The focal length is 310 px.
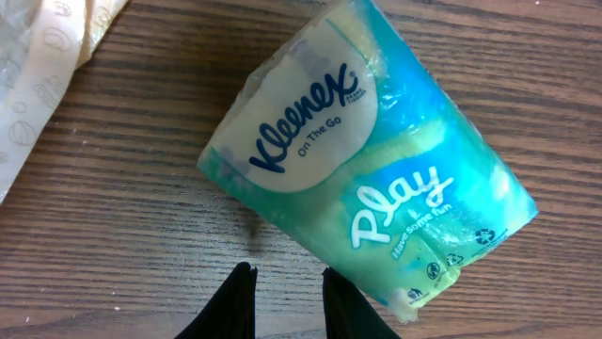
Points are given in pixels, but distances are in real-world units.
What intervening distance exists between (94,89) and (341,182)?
75mm

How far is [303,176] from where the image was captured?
0.065 meters

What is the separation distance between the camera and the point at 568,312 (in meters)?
0.125

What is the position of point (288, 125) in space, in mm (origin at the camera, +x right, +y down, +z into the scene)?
(-2, -9, 62)

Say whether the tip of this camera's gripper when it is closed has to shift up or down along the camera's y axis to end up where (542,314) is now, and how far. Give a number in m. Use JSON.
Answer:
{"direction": "down", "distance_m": 0.026}

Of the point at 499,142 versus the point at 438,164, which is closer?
the point at 438,164

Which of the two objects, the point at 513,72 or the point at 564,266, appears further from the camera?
the point at 564,266

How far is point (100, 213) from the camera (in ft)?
0.326

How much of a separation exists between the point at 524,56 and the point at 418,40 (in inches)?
1.30

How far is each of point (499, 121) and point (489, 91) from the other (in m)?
0.011

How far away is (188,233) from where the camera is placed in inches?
4.06

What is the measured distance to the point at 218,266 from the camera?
10.9 centimetres

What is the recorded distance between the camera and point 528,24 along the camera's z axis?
0.282 ft

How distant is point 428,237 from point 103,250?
10.3cm

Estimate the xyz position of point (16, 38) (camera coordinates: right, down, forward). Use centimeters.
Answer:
(-6.0, -2.8, 6.5)

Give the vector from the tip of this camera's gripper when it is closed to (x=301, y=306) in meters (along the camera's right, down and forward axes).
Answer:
(0.001, 0.018, 0.022)

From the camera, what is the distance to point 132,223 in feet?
0.331

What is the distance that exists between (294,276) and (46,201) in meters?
0.086

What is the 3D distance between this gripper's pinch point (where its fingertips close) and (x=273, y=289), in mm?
23

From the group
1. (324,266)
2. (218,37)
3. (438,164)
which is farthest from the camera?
(324,266)

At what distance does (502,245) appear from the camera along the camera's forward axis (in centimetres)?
11.2

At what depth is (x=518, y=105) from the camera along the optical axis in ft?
0.308

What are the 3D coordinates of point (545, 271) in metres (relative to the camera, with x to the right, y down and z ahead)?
(0.096, 0.040, 0.117)

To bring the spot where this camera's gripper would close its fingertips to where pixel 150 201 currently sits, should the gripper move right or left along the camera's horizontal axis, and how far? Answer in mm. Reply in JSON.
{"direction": "left", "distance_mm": 48}

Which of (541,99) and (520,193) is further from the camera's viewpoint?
(541,99)

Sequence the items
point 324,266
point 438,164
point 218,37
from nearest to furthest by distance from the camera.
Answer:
point 438,164
point 218,37
point 324,266

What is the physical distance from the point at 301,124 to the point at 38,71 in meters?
0.062
